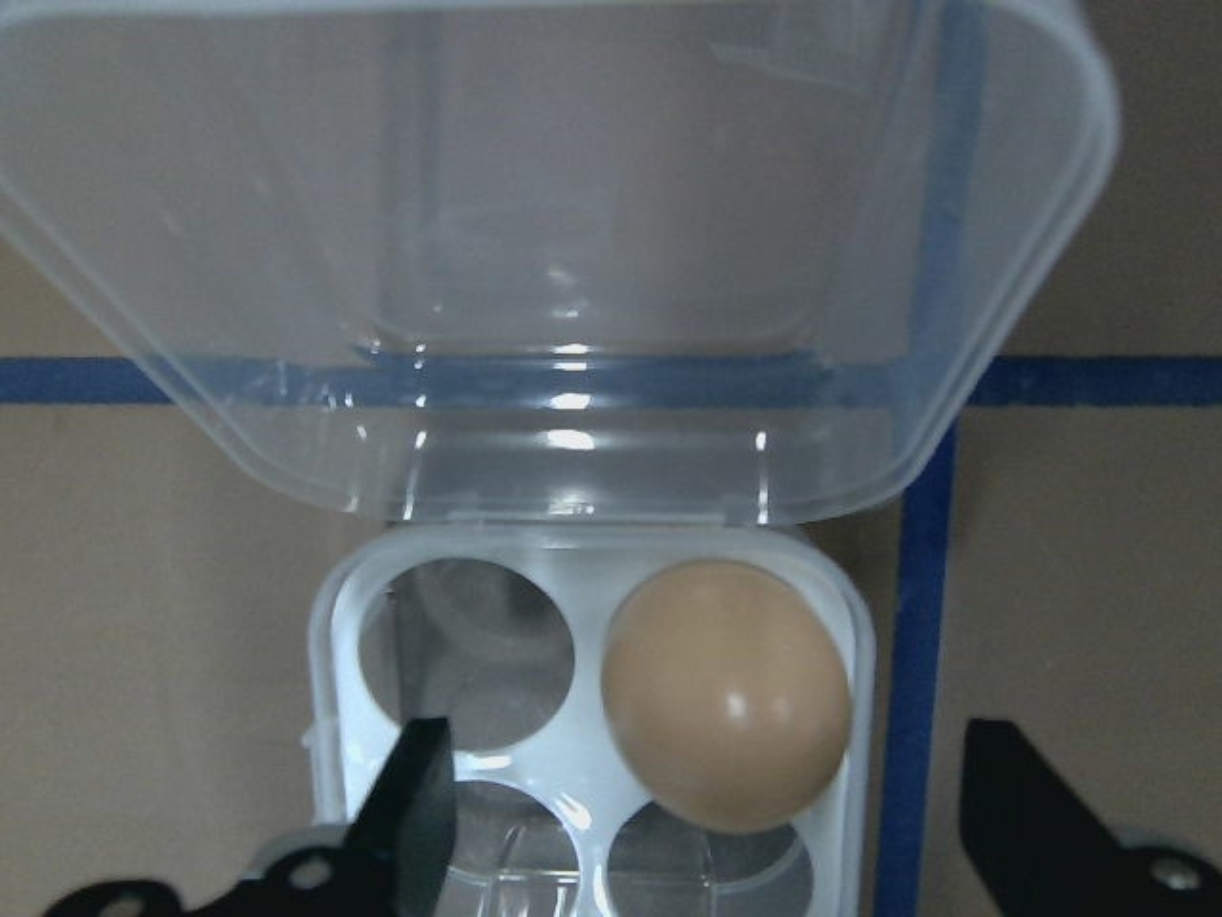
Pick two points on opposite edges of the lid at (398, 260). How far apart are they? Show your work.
Real size: about 20.5 cm
Endpoints: (37, 260), (1051, 260)
Size in the image = 1051 - 37 = 1014 px
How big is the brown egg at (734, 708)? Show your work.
Real size: about 4.3 cm
Endpoints: (646, 581), (803, 807)
Size in the image = sqrt((803 - 646)^2 + (807 - 581)^2) = 275 px
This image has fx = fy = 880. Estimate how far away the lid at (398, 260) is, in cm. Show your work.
Depth = focal length * real size / size in the image = 880 * 20.5 / 1014 = 17.8 cm
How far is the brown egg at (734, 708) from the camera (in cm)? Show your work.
Depth = focal length * real size / size in the image = 880 * 4.3 / 275 = 13.8 cm
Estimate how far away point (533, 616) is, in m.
0.179
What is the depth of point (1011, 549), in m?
0.187
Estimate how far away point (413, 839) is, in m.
0.109
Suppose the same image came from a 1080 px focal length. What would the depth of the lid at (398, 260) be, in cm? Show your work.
Depth = focal length * real size / size in the image = 1080 * 20.5 / 1014 = 21.8 cm
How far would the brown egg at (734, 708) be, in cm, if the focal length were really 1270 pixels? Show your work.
Depth = focal length * real size / size in the image = 1270 * 4.3 / 275 = 19.9 cm
